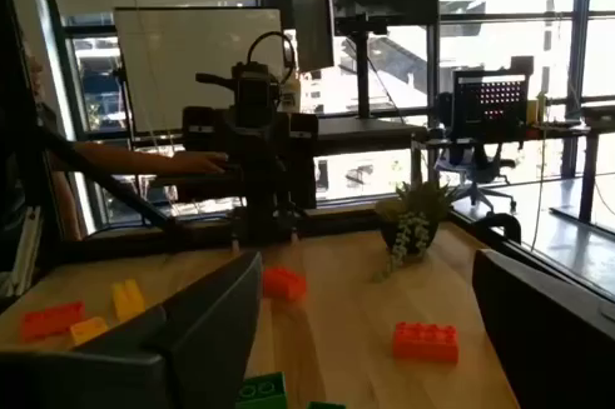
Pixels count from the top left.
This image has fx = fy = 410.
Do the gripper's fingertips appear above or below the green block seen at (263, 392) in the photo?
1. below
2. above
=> 2.
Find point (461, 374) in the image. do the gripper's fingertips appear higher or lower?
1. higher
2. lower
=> 1.
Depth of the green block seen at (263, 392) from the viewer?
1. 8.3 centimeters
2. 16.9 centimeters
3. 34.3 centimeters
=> 3.
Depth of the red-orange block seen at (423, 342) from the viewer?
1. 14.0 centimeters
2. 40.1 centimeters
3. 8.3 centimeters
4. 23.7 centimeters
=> 2.
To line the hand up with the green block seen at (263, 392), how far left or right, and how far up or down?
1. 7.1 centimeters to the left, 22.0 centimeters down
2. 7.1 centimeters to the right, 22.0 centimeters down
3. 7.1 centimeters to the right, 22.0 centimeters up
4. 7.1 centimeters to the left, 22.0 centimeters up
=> 1.
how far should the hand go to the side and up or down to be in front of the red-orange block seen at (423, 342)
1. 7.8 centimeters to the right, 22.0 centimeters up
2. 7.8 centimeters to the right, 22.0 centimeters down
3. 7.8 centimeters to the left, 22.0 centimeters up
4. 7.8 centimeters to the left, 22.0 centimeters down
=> 2.
